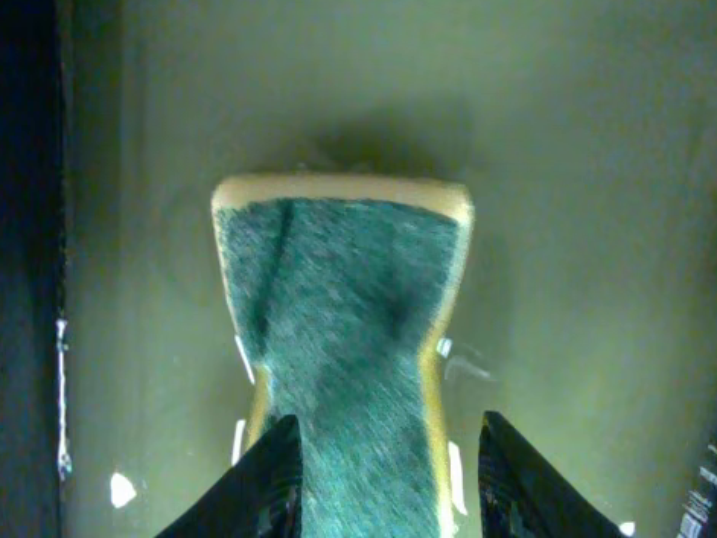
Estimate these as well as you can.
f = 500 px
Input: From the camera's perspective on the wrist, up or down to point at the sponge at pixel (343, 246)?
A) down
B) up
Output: B
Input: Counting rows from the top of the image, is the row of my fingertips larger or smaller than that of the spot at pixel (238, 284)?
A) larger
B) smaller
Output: A
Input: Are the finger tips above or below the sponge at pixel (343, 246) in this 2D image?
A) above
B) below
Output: B
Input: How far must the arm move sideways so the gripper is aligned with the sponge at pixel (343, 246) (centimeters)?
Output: 1.0 cm left
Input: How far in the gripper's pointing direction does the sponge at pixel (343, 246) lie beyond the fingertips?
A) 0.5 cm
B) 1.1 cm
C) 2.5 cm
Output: C
